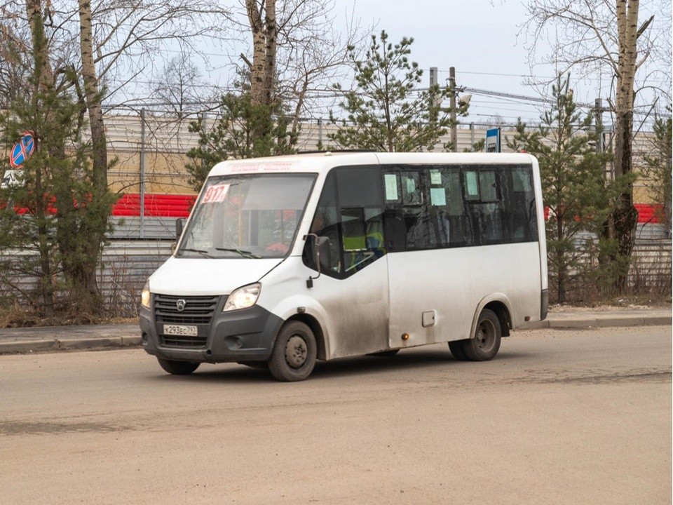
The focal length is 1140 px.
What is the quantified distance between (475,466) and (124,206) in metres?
17.0

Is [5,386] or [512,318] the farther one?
[512,318]

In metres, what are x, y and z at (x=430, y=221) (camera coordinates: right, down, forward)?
(1.12, -0.37, 13.67)

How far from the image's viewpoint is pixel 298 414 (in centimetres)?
970

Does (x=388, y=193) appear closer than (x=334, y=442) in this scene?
No

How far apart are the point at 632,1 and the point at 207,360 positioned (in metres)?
17.9

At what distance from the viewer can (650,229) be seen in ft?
114

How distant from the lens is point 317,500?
654 cm

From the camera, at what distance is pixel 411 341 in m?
13.2

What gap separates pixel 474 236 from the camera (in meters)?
14.2

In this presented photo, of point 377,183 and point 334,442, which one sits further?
point 377,183

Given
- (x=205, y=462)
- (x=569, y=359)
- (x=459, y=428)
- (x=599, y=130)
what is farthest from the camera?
(x=599, y=130)

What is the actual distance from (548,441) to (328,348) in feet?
13.4

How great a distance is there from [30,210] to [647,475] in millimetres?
12525

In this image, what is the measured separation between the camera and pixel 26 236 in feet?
58.1

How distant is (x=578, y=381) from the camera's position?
484 inches

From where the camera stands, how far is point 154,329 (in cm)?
1208

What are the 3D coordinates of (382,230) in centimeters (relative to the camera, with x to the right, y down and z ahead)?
(53, -25, 1306)

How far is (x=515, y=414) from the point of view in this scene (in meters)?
9.88

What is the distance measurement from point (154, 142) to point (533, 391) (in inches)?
584

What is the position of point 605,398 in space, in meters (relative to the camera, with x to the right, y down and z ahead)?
(2.57, 1.40, 10.88)

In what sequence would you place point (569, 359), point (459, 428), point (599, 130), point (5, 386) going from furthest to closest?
point (599, 130) → point (569, 359) → point (5, 386) → point (459, 428)

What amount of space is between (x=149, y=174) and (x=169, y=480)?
825 inches
